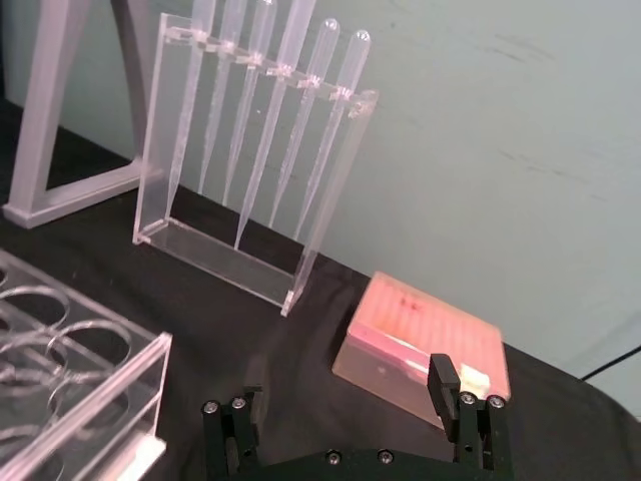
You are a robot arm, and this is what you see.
* **depth of the surface at (x=594, y=408) (centimetres):** 37.0
* **the surface at (x=455, y=289) or the surface at (x=300, y=407) in front:** surface at (x=300, y=407)
* **the surface at (x=309, y=129) depth value (centimetres):** 70.2
* **the surface at (x=128, y=259) depth (from camera) (centimetres):** 33.3
* **depth at the surface at (x=37, y=214) (centimetres):** 32.4
* **distance the surface at (x=128, y=259) to the surface at (x=148, y=186) (centimetres):** 6.4
* **camera-to-surface at (x=148, y=186) distance (centimetres):** 33.4
